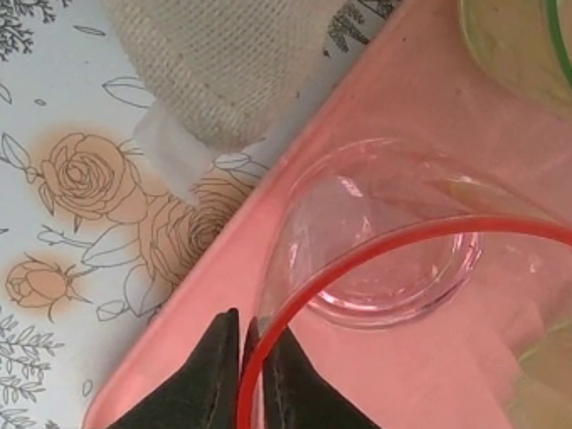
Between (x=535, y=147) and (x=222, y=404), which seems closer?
(x=222, y=404)

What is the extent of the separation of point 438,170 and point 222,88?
0.324ft

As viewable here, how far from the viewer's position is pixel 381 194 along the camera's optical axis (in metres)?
0.207

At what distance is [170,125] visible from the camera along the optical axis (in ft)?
0.456

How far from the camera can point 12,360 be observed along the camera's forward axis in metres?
0.216

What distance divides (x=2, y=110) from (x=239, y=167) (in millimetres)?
73

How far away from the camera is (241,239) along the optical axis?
208mm

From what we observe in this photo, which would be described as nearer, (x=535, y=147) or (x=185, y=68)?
(x=185, y=68)

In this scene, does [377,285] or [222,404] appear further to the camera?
[377,285]

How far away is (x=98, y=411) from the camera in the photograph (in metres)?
0.211

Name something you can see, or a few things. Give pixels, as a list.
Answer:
- red-rimmed pink glass [392,268]
- green-rimmed glass [561,5]

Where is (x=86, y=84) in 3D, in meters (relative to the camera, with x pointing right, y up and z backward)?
(-0.060, 0.039, -0.198)

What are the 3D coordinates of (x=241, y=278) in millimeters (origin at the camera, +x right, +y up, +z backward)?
(-14, -21, -212)

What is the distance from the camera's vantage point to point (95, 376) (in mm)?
219

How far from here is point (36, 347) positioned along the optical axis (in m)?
0.215

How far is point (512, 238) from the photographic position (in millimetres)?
212

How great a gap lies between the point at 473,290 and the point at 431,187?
38mm

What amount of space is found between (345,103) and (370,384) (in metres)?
0.095
